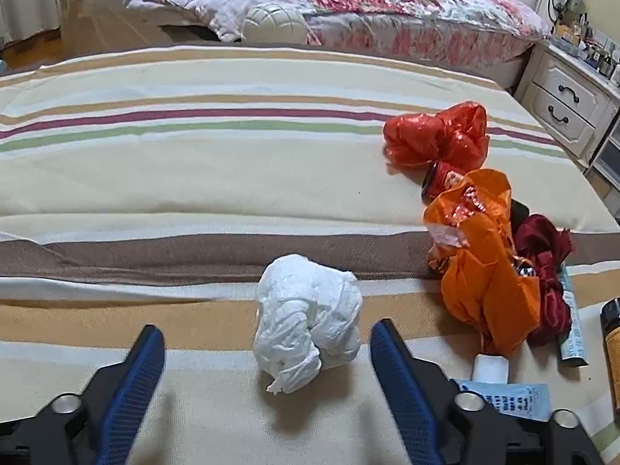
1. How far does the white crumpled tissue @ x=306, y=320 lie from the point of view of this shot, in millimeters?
116 millimeters
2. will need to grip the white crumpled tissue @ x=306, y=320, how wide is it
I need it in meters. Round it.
0.04 meters
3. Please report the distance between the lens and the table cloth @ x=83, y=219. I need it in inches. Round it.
7 inches
